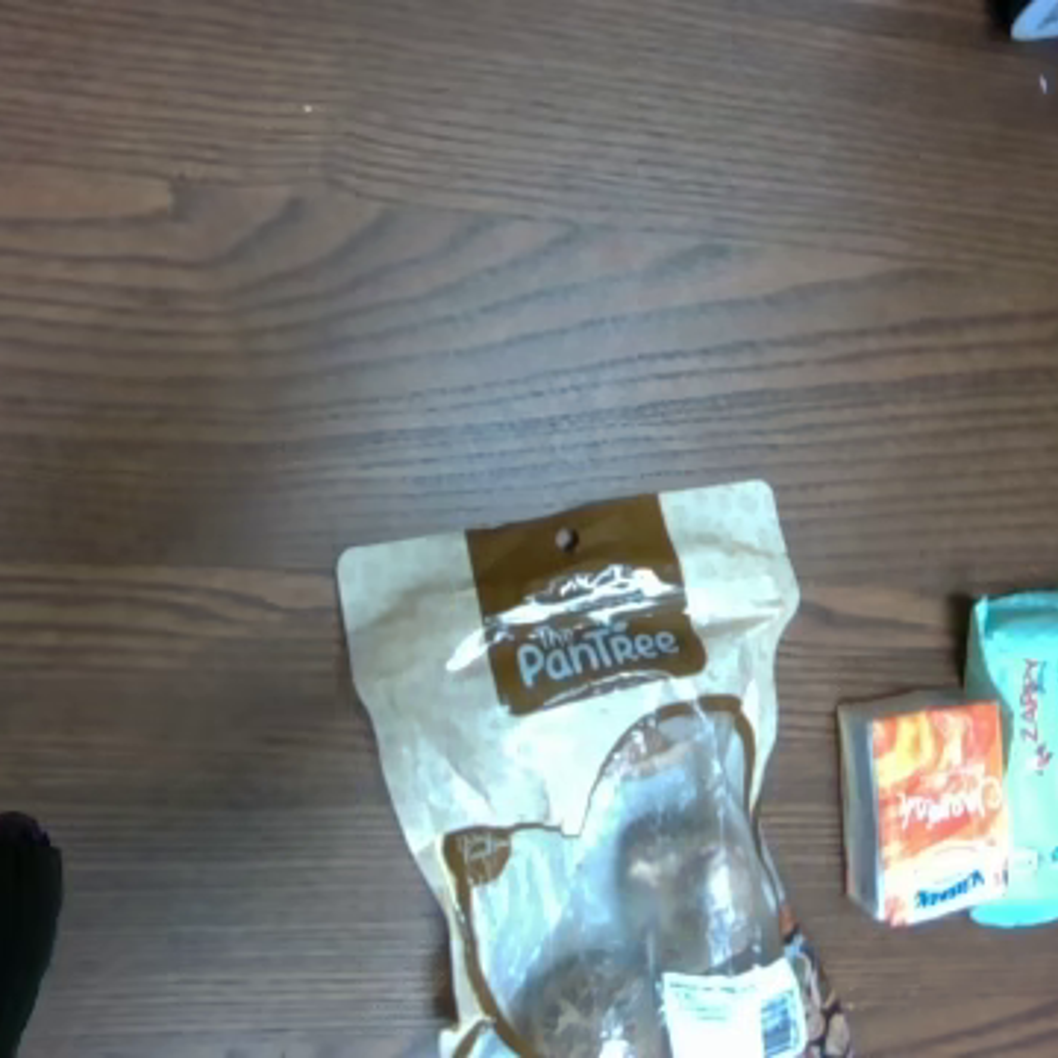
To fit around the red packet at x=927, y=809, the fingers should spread 5.6 centimeters.
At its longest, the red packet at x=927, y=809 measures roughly 7.9 centimeters.
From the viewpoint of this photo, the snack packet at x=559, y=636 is 30.9 centimeters away.
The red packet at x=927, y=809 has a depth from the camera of 33.4 centimeters.
